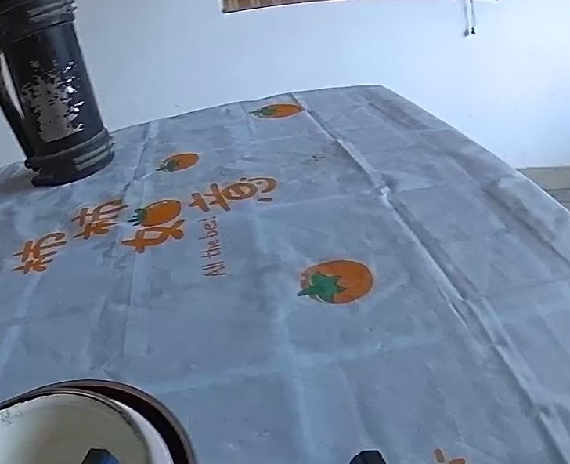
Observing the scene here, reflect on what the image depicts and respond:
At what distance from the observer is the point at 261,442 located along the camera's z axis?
23.0cm

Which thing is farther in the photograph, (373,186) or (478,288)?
(373,186)

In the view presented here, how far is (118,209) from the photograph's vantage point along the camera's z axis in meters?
0.511

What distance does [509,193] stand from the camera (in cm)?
44.3

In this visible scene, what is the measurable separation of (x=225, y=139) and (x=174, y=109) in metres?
1.333

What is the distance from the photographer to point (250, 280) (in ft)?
1.181

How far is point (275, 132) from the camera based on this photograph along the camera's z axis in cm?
67.5

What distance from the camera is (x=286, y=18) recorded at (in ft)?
5.907

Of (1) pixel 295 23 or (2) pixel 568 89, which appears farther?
(2) pixel 568 89

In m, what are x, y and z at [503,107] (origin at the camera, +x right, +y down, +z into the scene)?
(1.026, -0.622, 2.058)

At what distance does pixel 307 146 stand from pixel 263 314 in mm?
330

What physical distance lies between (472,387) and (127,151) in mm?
613

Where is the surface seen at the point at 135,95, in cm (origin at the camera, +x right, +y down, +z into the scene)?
(-58.3, -57.6, 184.6)

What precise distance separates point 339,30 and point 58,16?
4.900 ft

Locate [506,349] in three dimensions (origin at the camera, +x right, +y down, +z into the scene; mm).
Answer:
(139, 65, 269)

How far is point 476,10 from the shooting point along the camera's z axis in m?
1.845

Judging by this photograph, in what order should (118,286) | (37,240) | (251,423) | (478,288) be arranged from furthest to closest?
(37,240)
(118,286)
(478,288)
(251,423)

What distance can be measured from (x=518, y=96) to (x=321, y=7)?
0.994 meters

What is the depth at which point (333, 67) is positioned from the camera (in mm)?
1912

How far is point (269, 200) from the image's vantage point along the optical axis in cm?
47.7

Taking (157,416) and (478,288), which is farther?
(478,288)

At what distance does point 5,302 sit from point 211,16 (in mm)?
1650

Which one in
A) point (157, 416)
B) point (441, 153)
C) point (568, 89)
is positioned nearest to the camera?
point (157, 416)
